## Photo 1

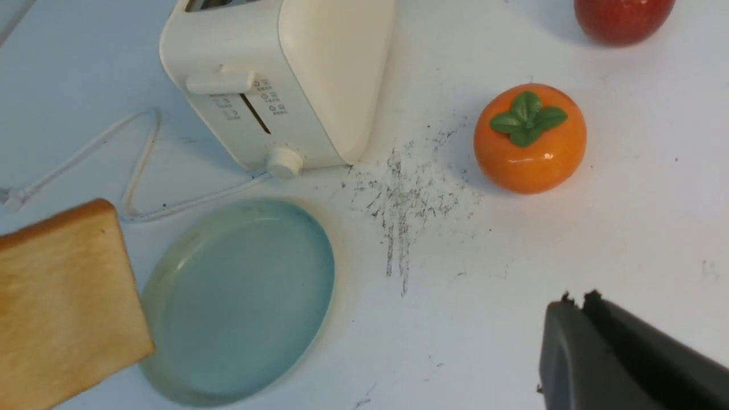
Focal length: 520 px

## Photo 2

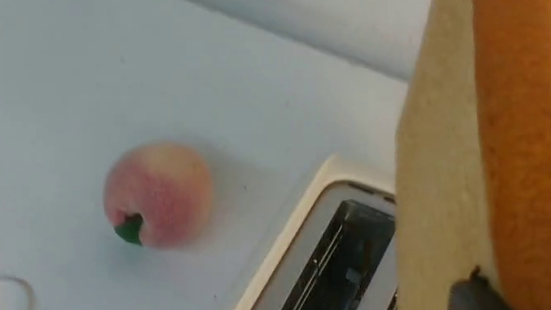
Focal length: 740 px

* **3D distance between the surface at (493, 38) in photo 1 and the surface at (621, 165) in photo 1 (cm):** 20
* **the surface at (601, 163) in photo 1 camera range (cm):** 41
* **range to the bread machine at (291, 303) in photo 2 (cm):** 33
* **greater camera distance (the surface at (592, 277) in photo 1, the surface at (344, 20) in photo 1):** surface at (344, 20) in photo 1
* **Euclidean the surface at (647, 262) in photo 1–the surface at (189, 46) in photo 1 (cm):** 37
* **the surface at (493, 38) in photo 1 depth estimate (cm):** 52
